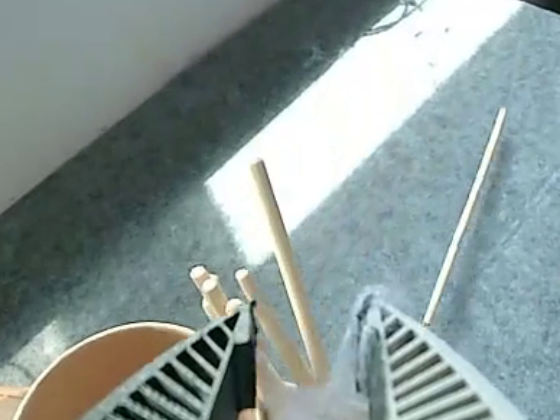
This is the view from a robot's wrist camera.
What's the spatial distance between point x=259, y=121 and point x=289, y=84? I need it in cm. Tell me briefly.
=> Straight line: 4.9 centimeters.
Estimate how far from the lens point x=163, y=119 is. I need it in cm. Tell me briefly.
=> 53.3 centimeters, roughly.
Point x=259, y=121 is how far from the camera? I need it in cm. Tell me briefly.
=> About 52.1 centimeters.
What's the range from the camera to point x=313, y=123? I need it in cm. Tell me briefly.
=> Estimated at 51.4 centimeters.
